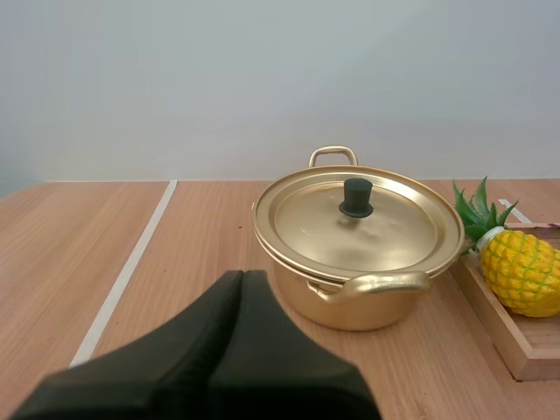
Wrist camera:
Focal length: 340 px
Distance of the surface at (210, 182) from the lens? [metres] 0.493 metres
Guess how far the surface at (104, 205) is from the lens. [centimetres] 43.9 centimetres
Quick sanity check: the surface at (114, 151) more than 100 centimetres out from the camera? No
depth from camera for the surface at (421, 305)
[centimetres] 29.7 centimetres
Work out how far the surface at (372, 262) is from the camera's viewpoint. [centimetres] 24.1 centimetres
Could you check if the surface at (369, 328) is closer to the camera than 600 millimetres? Yes
